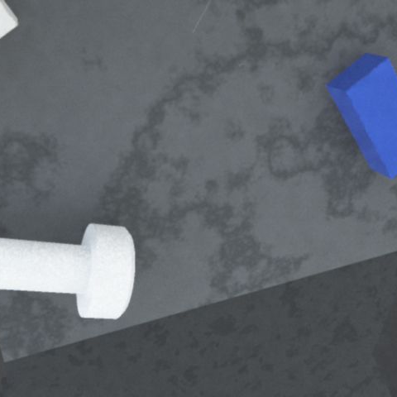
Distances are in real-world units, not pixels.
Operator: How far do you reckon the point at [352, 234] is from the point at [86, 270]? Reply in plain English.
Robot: Estimated: 14.4 centimetres.
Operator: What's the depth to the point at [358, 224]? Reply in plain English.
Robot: Close to 26.3 centimetres.
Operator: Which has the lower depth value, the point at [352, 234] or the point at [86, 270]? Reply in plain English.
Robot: The closer one is the point at [86, 270].
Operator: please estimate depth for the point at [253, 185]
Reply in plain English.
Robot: I'd estimate 23.3 centimetres.
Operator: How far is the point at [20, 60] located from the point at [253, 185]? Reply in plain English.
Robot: Just about 11.5 centimetres.
